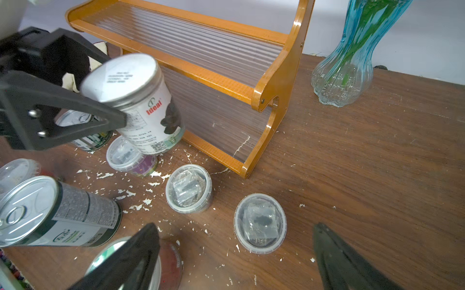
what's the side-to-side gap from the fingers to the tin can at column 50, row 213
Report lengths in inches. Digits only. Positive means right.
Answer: -8.4
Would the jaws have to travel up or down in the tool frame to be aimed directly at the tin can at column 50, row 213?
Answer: down
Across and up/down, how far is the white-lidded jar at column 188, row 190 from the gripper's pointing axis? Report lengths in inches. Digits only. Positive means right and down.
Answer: -2.8, 3.4
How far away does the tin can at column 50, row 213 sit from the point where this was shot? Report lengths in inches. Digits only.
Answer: 7.4
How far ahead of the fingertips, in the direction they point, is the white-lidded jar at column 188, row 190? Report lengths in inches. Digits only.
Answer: 5.0
